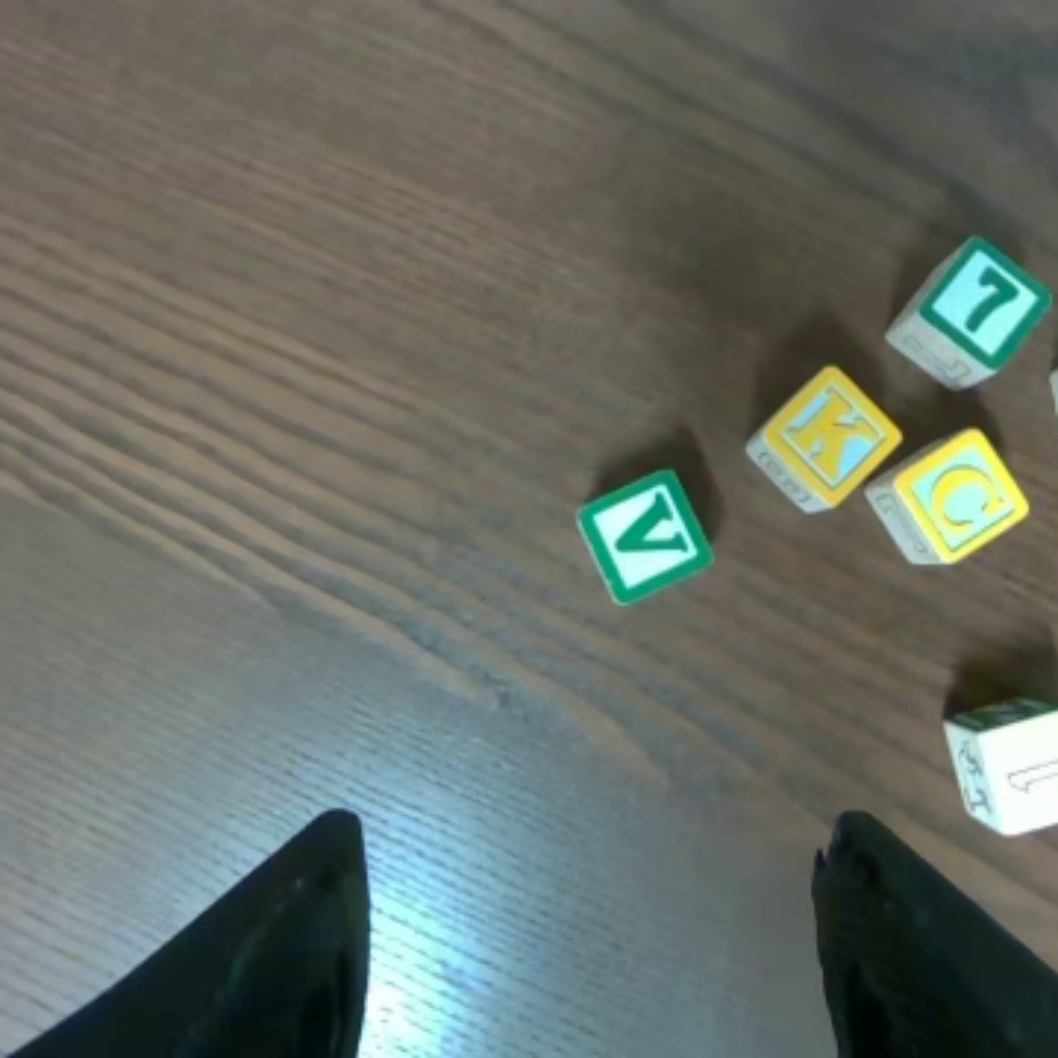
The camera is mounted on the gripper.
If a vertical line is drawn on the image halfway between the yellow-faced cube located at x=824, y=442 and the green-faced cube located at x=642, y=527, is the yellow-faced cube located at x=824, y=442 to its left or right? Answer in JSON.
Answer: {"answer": "right"}
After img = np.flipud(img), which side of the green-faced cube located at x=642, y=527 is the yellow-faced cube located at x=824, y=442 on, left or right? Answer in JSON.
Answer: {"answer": "right"}
